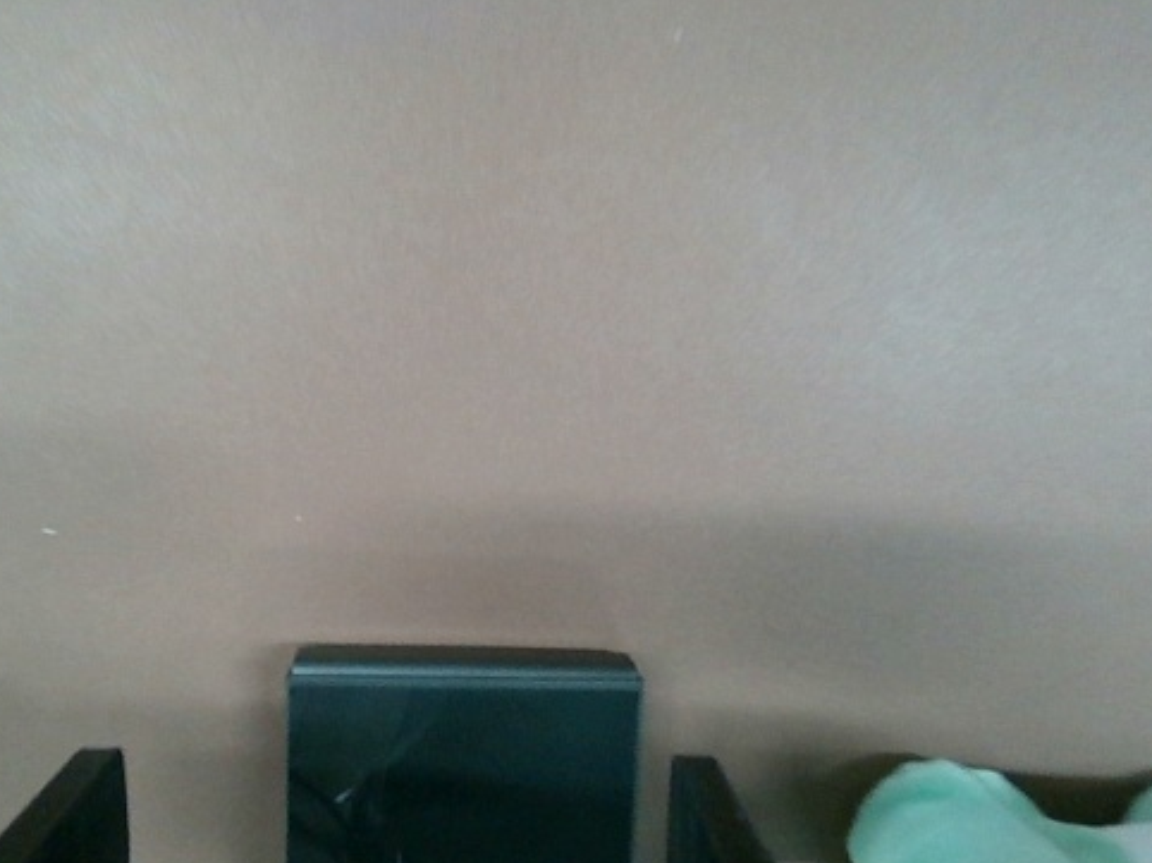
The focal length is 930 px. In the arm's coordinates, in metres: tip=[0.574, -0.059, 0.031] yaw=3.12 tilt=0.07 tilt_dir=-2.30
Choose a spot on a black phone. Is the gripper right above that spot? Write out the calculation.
Black phone: at (462, 823)
Where the gripper would land: (407, 730)
Gap right in the picture ≈ 0.010 m
Gap up in the picture ≈ -0.020 m
Picture right, in the arm's axes = (cos(yaw), sin(yaw)) = (cos(3.12), sin(3.12)) = (-1.000, 0.022)
Picture up, in the arm's axes = (-sin(yaw), cos(yaw)) = (-0.022, -1.000)
Move = gap right · picture right + gap up · picture up = 0.010 · (-1.000, 0.022) + (-0.020) · (-0.022, -1.000) = (-0.010, 0.020) m
New position = tip + move = (0.574, -0.059) + (-0.010, 0.020) = (0.564, -0.039) m
Length of the move = √((-0.010)² + 0.020²) = 0.022 m
Lined up (within 0.02 m)? 0.022 ≥ 0.02, so no
